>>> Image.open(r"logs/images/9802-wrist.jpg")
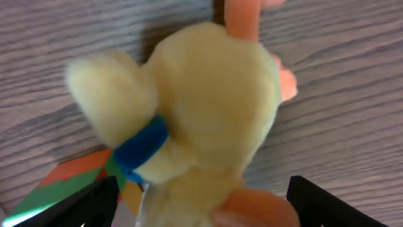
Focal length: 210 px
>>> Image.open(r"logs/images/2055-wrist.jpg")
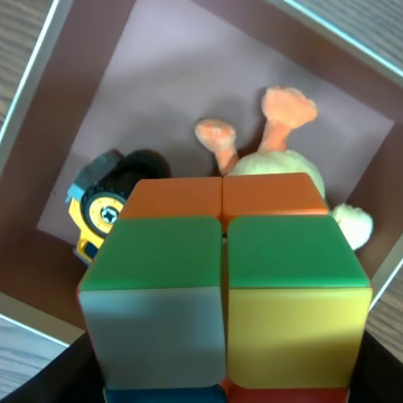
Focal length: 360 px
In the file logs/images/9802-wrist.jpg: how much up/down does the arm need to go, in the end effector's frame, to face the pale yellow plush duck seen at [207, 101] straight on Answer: up by 1.4 in
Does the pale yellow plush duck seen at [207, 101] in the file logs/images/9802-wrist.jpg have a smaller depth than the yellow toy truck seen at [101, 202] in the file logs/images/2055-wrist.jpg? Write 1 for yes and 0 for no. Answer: 1
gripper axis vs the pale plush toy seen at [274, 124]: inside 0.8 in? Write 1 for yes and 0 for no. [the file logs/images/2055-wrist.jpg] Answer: 0
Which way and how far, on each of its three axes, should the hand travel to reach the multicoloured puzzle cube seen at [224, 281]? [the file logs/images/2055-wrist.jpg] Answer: left by 0.0 in, up by 1.2 in, back by 0.7 in
